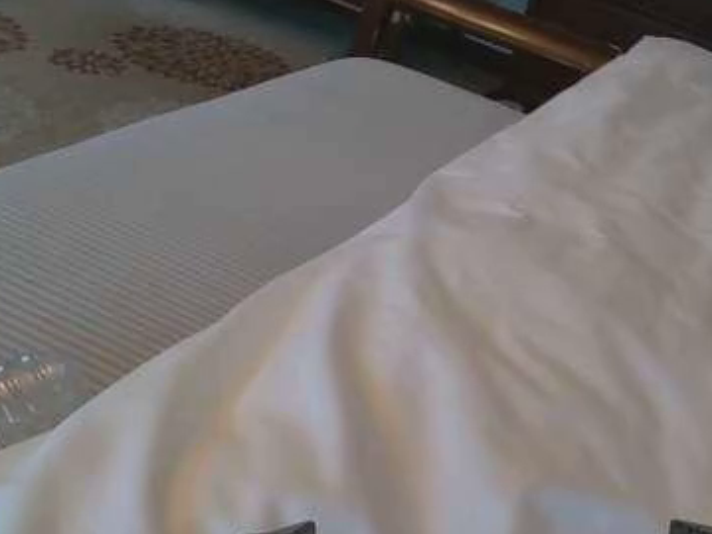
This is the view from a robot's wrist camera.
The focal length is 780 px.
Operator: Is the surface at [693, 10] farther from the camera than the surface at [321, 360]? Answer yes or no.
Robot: Yes.
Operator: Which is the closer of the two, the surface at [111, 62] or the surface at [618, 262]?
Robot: The surface at [618, 262].
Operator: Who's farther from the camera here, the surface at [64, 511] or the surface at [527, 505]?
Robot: The surface at [527, 505].
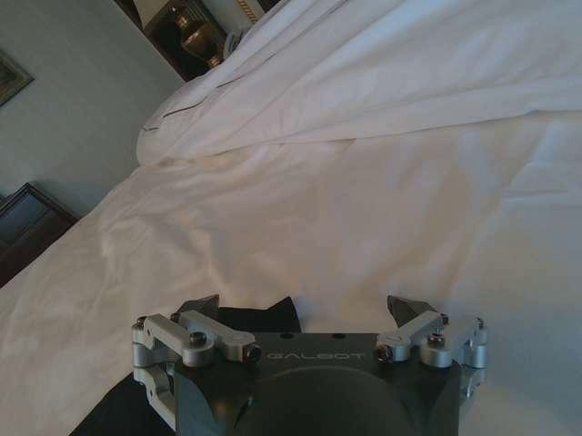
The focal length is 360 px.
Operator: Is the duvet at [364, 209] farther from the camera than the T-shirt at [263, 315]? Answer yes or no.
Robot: Yes.
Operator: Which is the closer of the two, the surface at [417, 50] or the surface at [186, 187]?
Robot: The surface at [417, 50].
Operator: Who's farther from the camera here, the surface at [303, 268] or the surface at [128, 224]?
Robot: The surface at [128, 224].
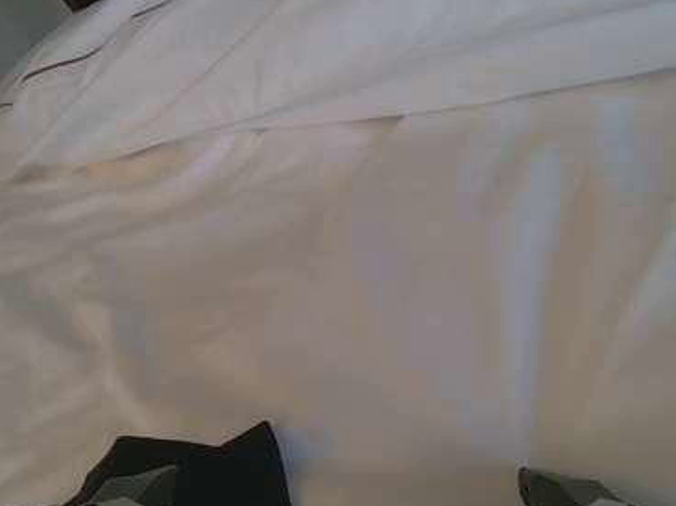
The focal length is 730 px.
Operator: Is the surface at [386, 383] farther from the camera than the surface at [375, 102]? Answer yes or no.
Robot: No.
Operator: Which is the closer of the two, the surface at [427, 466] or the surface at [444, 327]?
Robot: The surface at [427, 466].
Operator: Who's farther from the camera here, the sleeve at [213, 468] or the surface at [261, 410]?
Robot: The surface at [261, 410].
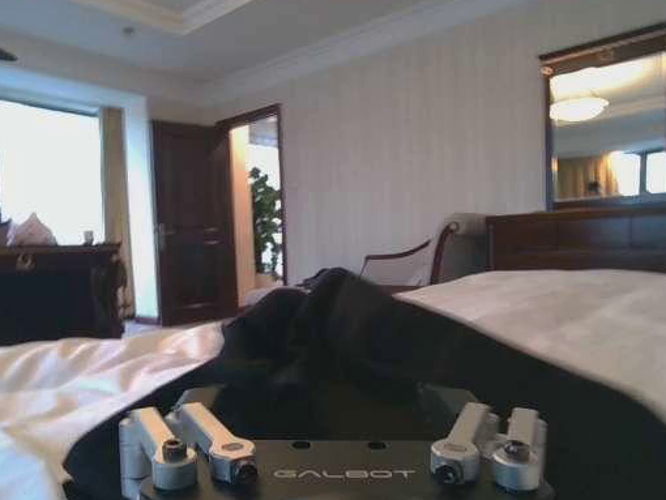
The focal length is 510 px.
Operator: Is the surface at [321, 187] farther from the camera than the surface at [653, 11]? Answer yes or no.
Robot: Yes.
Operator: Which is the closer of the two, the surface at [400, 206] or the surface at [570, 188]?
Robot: The surface at [570, 188].
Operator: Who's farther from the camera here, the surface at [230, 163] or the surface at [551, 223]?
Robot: The surface at [230, 163].
